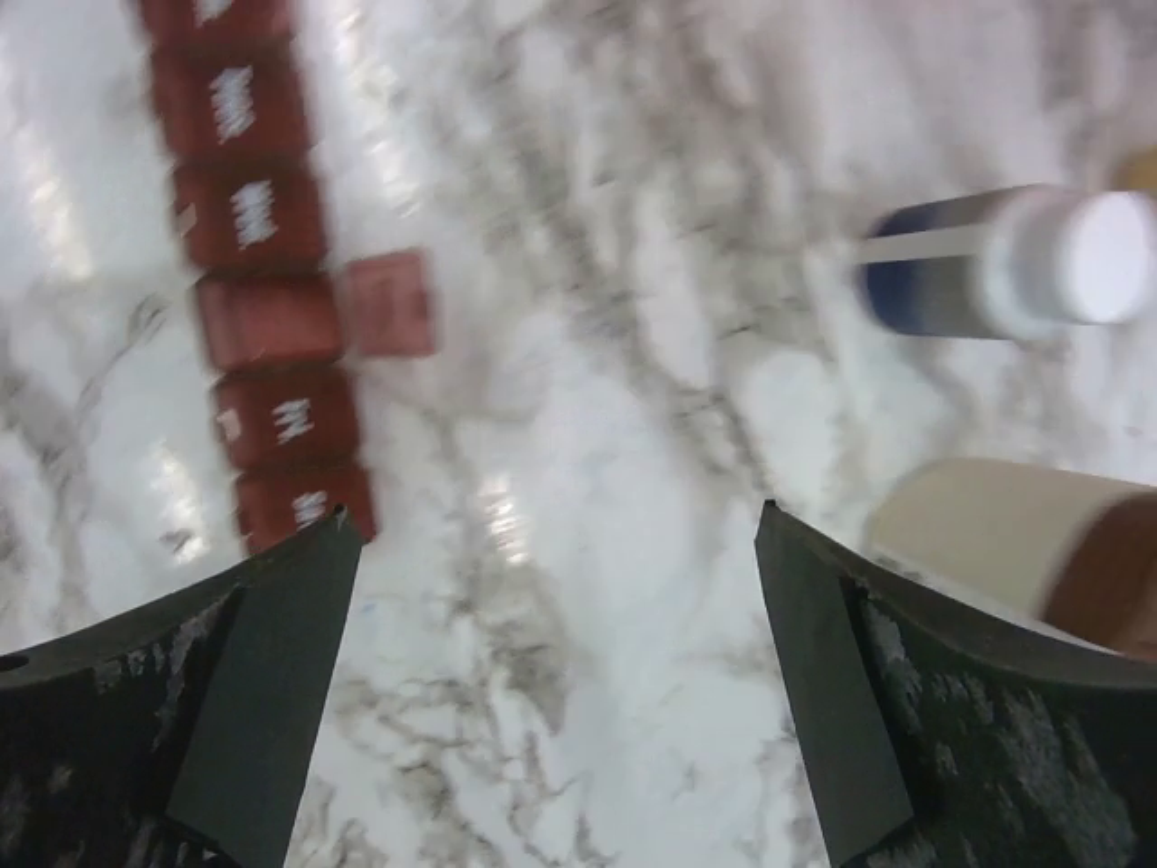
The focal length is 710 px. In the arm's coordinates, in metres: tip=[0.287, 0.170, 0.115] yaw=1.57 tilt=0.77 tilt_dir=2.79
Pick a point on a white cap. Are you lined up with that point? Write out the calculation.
White cap: at (1103, 239)
Where the gripper would land if lowered vertically: (470, 450)
Error right in the image: about 0.172 m
Error up in the image: about 0.065 m
Image right, in the arm's axes = (cos(yaw), sin(yaw)) = (cos(1.57), sin(1.57)) = (0.001, 1.000)
Image up, in the arm's axes = (-sin(yaw), cos(yaw)) = (-1.000, 0.001)
Move = error right * image right + error up * image up = 0.172 * (0.001, 1.000) + 0.065 * (-1.000, 0.001) = (-0.065, 0.172) m
Target = tip + move = (0.287, 0.170) + (-0.065, 0.172) = (0.222, 0.342) m
Distance to move = sqrt((-0.065)^2 + 0.172^2) = 0.184 m
Lined up (within 0.02 m)? 0.184 >= 0.02, so no
